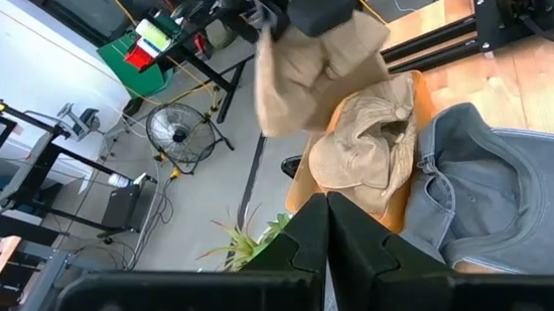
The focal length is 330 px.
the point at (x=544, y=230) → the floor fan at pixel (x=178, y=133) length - 8.6 ft
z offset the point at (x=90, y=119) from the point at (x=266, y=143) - 8.3 ft
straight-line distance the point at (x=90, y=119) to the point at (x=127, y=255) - 9.0 ft
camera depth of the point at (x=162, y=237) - 9.1 ft
